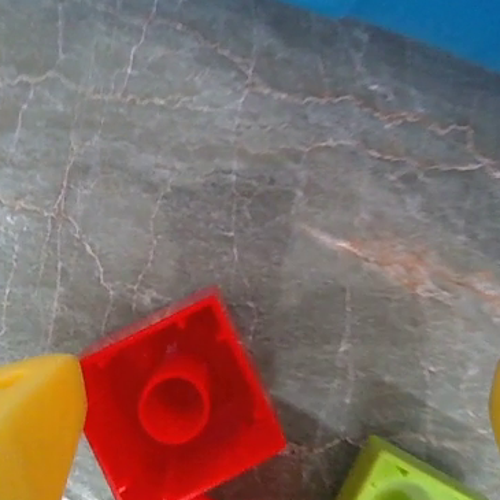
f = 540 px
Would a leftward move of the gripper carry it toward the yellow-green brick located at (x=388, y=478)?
No
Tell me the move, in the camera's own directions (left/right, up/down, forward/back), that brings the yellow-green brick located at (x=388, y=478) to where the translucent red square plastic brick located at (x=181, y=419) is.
41 mm to the left / 17 mm up / 10 mm back
